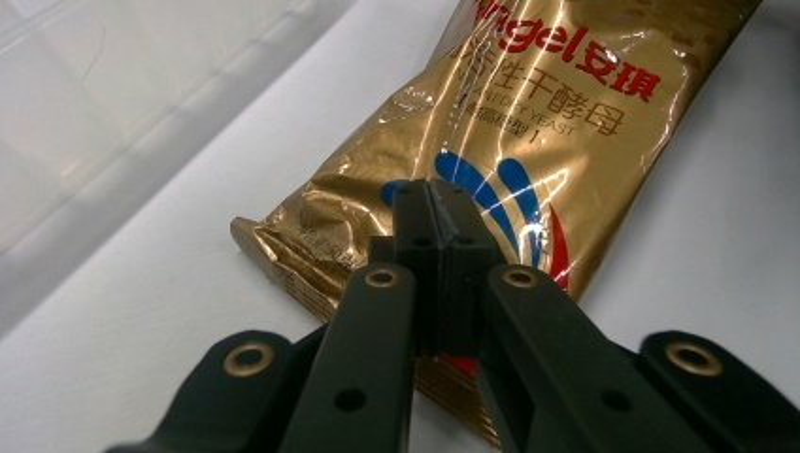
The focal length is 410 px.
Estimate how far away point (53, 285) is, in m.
0.121
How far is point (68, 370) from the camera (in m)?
0.108
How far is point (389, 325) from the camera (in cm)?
6.2
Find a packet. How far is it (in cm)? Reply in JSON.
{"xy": [534, 117], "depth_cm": 10.0}
